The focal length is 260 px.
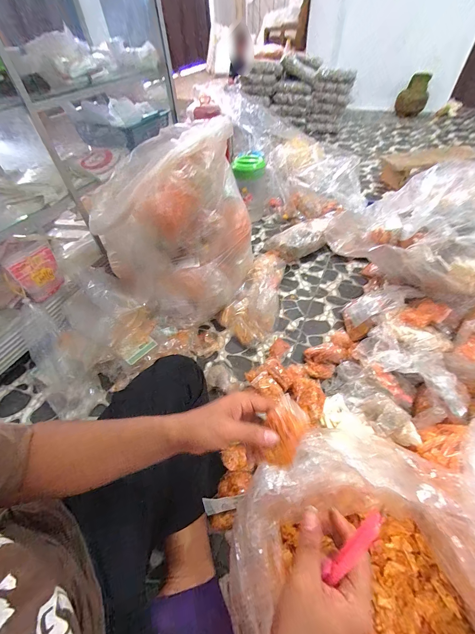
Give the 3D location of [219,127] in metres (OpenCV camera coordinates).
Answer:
(-0.044, -0.450, 0.622)

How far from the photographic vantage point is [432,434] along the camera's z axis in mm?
550

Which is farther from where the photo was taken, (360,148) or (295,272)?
(360,148)

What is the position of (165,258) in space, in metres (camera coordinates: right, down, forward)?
(-0.203, -0.165, 0.737)

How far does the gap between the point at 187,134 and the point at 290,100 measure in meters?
2.18

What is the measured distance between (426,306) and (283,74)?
2239 millimetres

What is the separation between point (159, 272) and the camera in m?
0.78

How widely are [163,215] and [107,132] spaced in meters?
0.52

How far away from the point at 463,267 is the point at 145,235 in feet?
2.60

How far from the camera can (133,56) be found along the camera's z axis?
93.3 cm

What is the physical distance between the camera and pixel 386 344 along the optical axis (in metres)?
0.68

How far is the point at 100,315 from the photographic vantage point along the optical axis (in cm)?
73.0

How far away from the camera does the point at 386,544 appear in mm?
428

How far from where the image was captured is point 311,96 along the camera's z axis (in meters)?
2.07

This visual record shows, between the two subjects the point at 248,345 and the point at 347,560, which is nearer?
the point at 347,560

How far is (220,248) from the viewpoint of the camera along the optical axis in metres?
0.76

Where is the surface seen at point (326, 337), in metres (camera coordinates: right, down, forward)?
(0.286, 0.067, 0.839)

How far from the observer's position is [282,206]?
1337mm

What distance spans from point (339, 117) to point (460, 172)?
1.91 metres

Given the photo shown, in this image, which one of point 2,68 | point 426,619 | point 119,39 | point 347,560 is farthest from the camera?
point 119,39

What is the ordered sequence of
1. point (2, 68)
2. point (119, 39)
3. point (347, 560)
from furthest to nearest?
1. point (119, 39)
2. point (2, 68)
3. point (347, 560)

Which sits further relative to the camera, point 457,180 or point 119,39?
point 119,39

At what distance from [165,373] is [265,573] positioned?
38.3 cm
